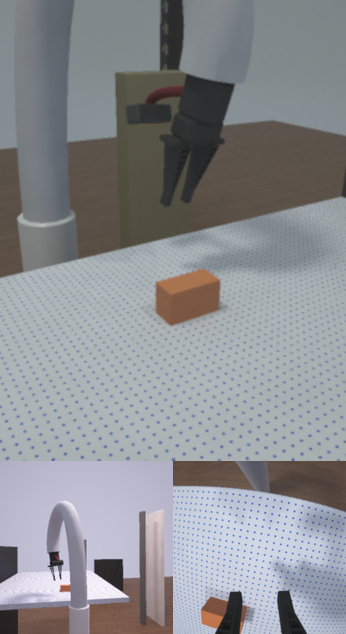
Question: Answer this for the image: the spot at pixel <219, 600> closer to the camera than the spot at pixel <301, 492>? Return a boolean.
Answer: True

Question: Not the pixel distance, the real one: how far is the spot at pixel <219, 600> from the block at <217, 612>, in millimetres?
Answer: 31 mm

Question: The block at <217, 612> or the spot at pixel <202, 583>, which one's closer?
Answer: The block at <217, 612>

Question: How far off is the spot at pixel <317, 582> from whoever took this picture, in millimetres?
Answer: 190 mm

Question: What's the distance to the spot at pixel <246, 515> from the camera position, in millimetres?
Answer: 179 mm

Question: What's the depth of the spot at pixel <339, 569> in this frame, in millimetres?
Answer: 183 mm

